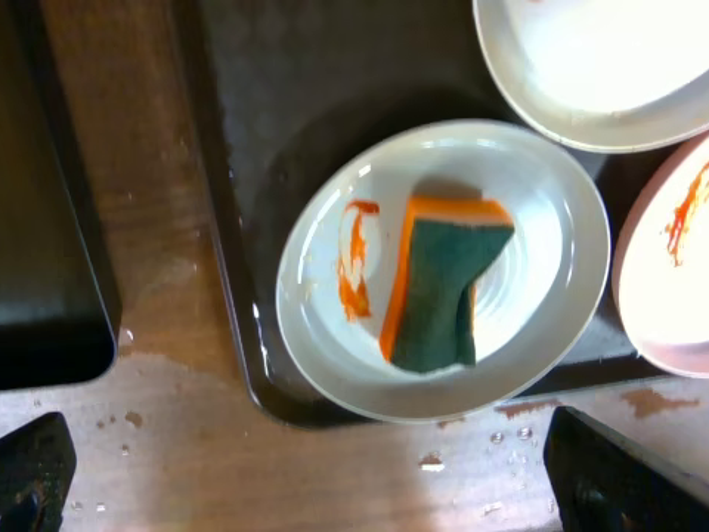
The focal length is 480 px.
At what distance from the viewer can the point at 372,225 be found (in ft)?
0.88

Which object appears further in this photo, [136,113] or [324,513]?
[324,513]

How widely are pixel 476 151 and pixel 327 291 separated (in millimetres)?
112

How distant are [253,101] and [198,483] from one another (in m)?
0.27

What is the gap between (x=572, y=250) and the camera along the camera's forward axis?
0.29 meters

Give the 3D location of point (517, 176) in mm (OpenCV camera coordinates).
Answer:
(88, -49, 269)

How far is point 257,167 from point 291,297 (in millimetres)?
78

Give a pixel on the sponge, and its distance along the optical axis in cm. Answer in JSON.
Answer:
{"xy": [437, 281], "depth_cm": 25.4}

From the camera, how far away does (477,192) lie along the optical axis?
0.27 m

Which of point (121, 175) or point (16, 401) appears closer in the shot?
point (121, 175)

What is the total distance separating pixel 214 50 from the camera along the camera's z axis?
0.22 metres

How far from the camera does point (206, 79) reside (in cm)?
22.2

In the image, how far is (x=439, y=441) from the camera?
1.162ft

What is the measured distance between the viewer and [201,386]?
30.0cm

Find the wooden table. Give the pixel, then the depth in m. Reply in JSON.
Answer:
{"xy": [179, 444], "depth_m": 0.318}

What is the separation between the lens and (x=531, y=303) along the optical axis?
0.31 metres

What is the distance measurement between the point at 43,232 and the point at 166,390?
121 mm

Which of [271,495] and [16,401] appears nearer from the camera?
[16,401]

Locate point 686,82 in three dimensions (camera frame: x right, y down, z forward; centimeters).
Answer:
(16.8, -9.4, 25.7)
